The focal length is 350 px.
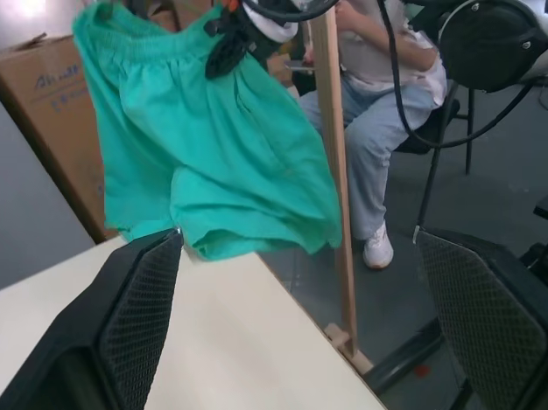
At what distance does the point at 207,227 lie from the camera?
372 millimetres

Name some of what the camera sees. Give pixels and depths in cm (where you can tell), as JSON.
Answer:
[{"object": "seated person", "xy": [386, 109]}, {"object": "shorts", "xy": [219, 162], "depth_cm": 39.3}]

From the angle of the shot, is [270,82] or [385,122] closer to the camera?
[270,82]

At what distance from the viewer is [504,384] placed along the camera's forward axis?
67mm

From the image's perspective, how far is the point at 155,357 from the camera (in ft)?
0.261

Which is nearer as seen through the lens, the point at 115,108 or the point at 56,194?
the point at 115,108

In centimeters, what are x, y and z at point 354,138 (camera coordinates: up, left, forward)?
(22.7, -27.7, 118.2)

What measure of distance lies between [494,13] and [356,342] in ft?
3.315

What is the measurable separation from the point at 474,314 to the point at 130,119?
1.246 ft

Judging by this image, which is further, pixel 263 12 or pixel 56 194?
pixel 56 194

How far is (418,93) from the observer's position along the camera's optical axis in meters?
1.194

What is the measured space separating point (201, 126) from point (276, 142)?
85 mm

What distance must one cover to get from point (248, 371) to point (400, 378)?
35.21 inches

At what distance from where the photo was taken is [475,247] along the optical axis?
0.078 meters

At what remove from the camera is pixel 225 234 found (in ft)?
1.305

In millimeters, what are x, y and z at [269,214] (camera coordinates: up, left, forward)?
(-12, 6, 404)

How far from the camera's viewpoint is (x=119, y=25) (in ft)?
1.187

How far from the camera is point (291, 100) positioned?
0.377 m
